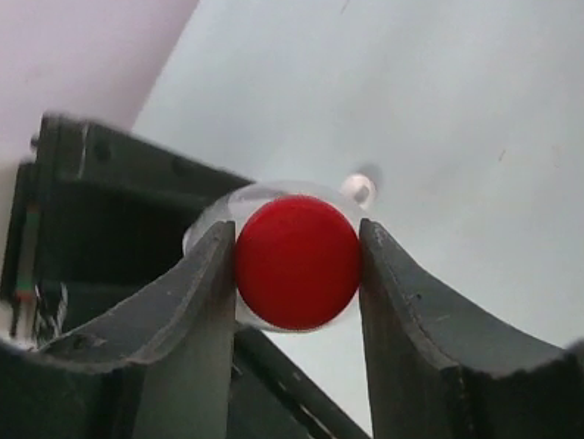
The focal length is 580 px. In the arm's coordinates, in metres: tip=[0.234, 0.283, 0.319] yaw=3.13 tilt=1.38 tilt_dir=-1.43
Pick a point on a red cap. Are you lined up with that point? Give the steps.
Red cap: at (299, 258)
Spot straight below the gripper: (299, 235)
Gap right in the image ≈ 0.008 m
Gap up in the image ≈ -0.010 m
Image right, in the arm's axes = (cos(yaw), sin(yaw)) = (cos(3.13), sin(3.13)) = (-1.000, 0.012)
Image up, in the arm's axes = (-sin(yaw), cos(yaw)) = (-0.012, -1.000)
Move = gap right × image right + gap up × image up = 0.008 × (-1.000, 0.012) + (-0.010) × (-0.012, -1.000) = (-0.008, 0.010) m
Target = tip + move = (0.234, 0.283) + (-0.008, 0.010) = (0.226, 0.293) m
Distance to move = √((-0.008)² + 0.010²) = 0.013 m
Lined up (within 0.02 m)? 0.013 < 0.02, so yes
